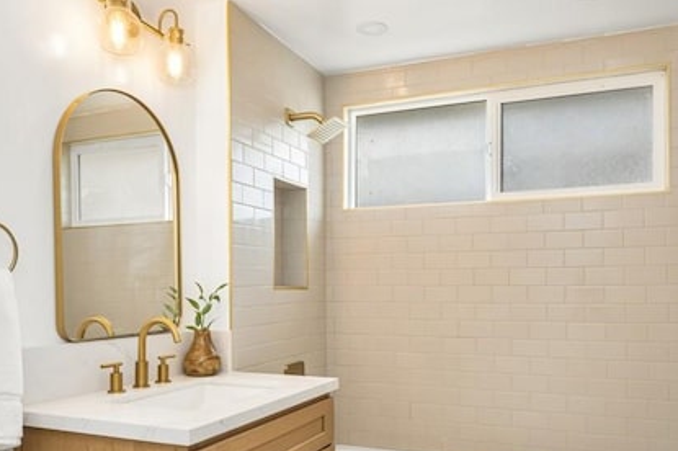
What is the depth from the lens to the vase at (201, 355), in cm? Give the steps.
Opposite edges: (201, 328), (201, 377)
True span across the view ≈ 19.1 cm
Apparent span = 377 - 328 = 49 px
Focal length ≈ 580 px
Depth = focal length × true span / apparent span = 580 × 19.1 / 49 = 226.1 cm
